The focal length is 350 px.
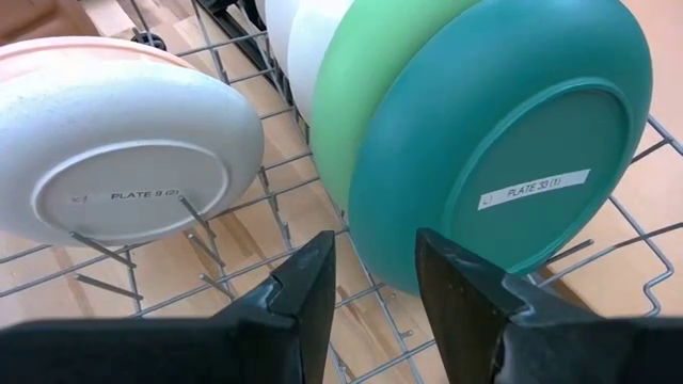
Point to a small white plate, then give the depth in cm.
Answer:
(129,150), 21.3 cm

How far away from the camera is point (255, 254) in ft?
1.22

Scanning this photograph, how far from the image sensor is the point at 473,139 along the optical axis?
0.16 meters

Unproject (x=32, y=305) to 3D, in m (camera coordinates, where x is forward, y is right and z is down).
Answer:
(0.344, -0.308, 0.117)

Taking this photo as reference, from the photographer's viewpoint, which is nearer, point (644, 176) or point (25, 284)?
point (25, 284)

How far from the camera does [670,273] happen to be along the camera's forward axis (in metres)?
0.36

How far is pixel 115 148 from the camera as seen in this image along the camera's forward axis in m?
0.21

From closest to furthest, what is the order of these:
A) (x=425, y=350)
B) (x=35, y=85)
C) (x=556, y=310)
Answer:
1. (x=556, y=310)
2. (x=35, y=85)
3. (x=425, y=350)

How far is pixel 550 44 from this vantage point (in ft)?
0.49

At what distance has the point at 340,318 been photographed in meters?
0.35

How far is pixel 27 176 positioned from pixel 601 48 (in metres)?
0.31

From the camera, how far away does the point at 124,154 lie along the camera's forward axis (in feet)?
0.70

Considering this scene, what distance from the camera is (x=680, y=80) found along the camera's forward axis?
49.9cm

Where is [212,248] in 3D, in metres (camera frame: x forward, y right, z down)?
(0.372, -0.137, 0.064)

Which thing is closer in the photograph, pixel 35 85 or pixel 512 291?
pixel 512 291

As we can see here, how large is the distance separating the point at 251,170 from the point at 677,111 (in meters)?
0.58

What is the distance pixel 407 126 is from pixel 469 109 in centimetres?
2.7

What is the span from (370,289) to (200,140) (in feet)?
0.74
